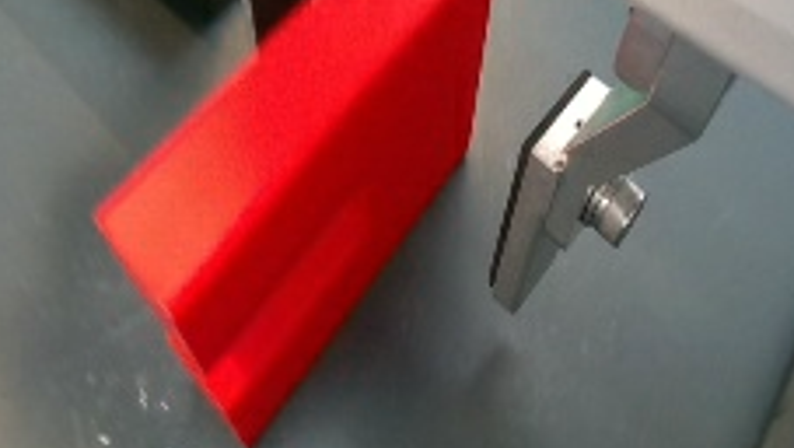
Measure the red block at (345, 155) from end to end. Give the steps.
Physical span ≈ 10.0 cm
Opposite edges: (170, 331), (489, 12)
Span in pixels = sqrt((489 - 170)^2 + (331 - 12)^2) = 451 px
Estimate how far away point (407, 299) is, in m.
0.162
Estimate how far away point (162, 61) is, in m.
0.206
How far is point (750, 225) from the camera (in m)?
0.166
